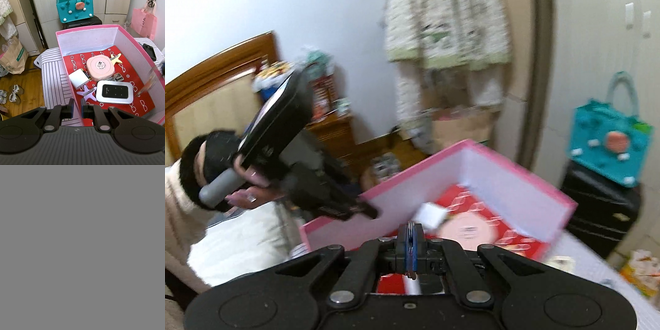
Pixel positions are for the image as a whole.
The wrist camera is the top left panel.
Q1. How big is the depth gap between the pink bag near x=143, y=22 and the striped table near x=51, y=78?
A1. That's about 38.0 centimeters.

Q2. What is the direct line distance between the pink bag near x=143, y=22 and the silver Wi-Fi router near x=114, y=94?
A2. Close to 92.8 centimeters.

Q3. Along the viewing direction, how far away is the yellow star clip near x=115, y=58?
A3. I'd estimate 28.1 centimeters.

